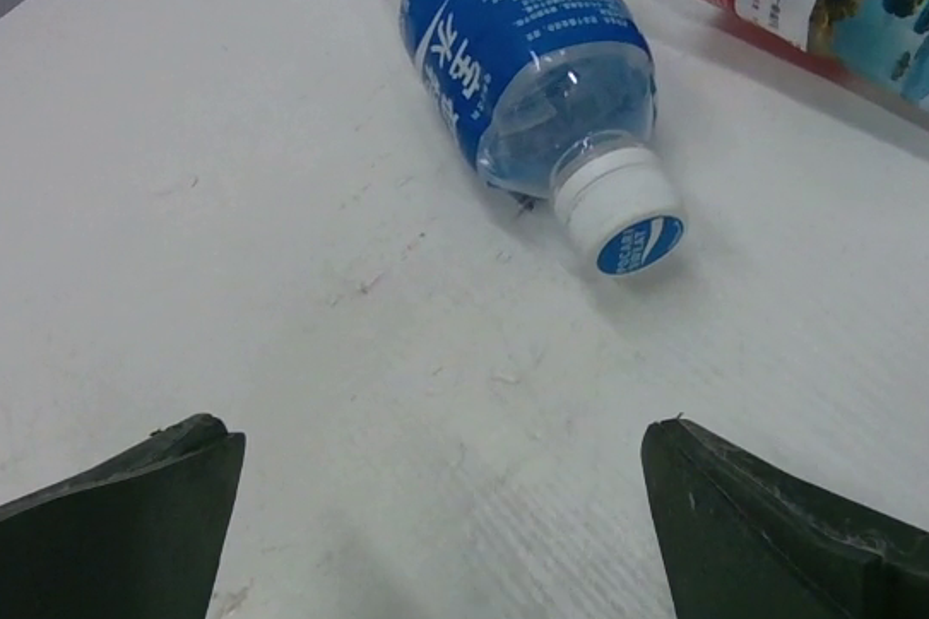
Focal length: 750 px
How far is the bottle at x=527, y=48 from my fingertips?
About 107 millimetres
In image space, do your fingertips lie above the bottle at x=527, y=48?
No
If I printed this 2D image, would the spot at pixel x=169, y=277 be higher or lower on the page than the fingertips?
Higher
